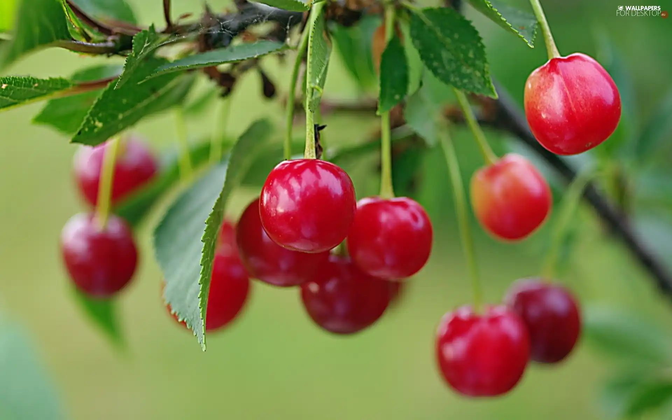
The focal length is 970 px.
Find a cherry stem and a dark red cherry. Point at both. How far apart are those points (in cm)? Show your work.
Cherry stem: pixel (386, 124), depth ≈ 21.0 cm
Dark red cherry: pixel (572, 104), depth ≈ 17.3 cm
Gap in the image plane ≈ 3.1 cm
Depth gap = 21.0 − 17.3 = 3.7 cm
Distance = √(gap in the image plane² + depth gap²) = √(3.1² + 3.7²) = 4.8 cm
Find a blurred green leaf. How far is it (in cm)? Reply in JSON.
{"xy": [200, 231], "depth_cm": 20.6}
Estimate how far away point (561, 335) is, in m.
0.25
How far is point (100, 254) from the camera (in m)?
0.25
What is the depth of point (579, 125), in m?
0.17
